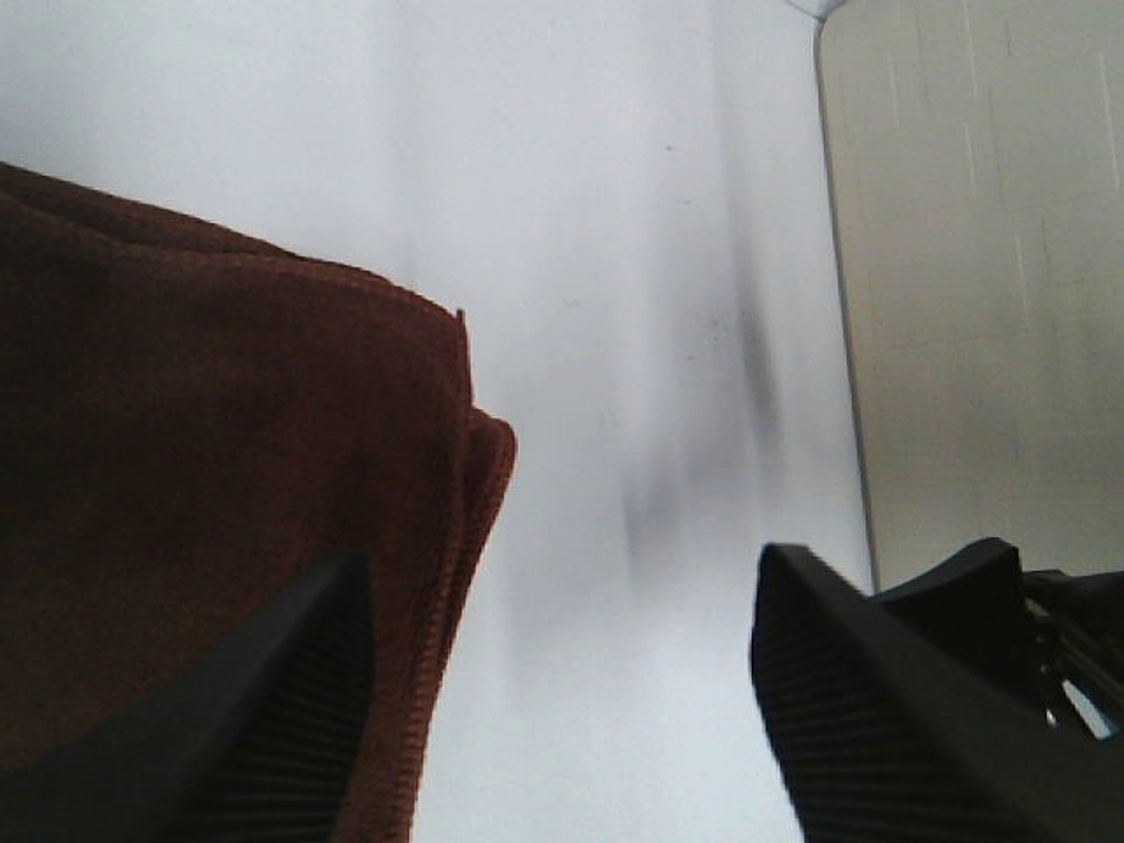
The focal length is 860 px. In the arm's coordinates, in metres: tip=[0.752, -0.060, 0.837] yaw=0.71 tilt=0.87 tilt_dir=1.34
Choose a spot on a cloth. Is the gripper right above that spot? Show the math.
Cloth: pixel (232, 408)
Spot straight below the gripper: (257, 558)
Gap right in the image ≈ -0.007 m
Gap up in the image ≈ 0.031 m
Image right, in the arm's axes = (cos(yaw), sin(yaw)) = (cos(0.71), sin(0.71)) = (0.758, 0.652)
Image up, in the arm's axes = (-sin(yaw), cos(yaw)) = (-0.652, 0.758)
Move = gap right × image right + gap up × image up = -0.007 × (0.758, 0.652) + 0.031 × (-0.652, 0.758) = (-0.026, 0.019) m
Target = tip + move = (0.752, -0.060) + (-0.026, 0.019) = (0.726, -0.041) m
Distance to move = √((-0.026)² + 0.019²) = 0.032 m
Lined up (within 0.02 m)? 0.032 ≥ 0.02, so no
